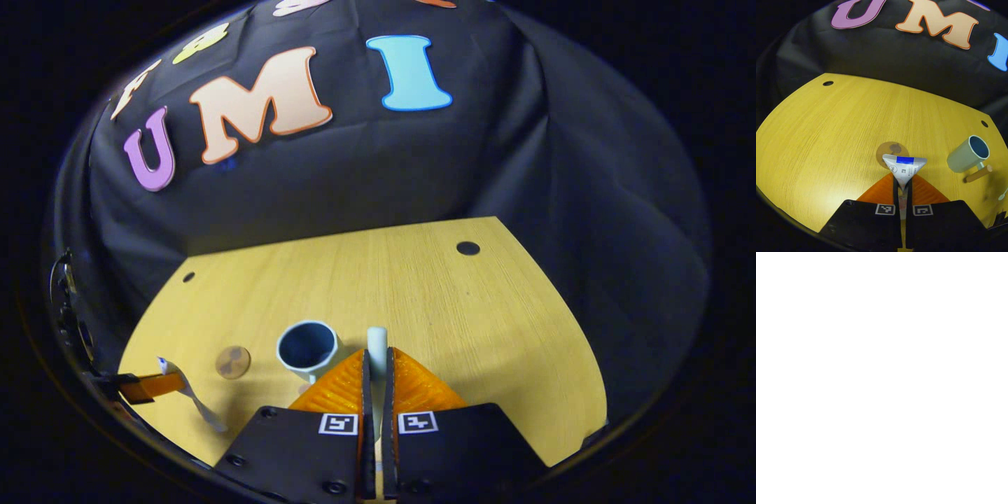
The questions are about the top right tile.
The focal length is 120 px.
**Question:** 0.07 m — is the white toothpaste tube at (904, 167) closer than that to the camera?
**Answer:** No.

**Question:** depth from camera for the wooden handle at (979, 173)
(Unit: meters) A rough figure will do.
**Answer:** Maybe 0.16 m.

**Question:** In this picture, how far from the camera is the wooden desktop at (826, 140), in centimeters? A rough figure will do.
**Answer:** 27 cm or so.

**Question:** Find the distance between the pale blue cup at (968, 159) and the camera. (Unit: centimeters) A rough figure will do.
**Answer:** Maybe 18 cm.

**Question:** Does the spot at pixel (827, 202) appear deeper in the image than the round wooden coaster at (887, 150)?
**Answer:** No.

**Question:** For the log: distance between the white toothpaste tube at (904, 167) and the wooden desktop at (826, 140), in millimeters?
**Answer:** They're about 229 mm apart.

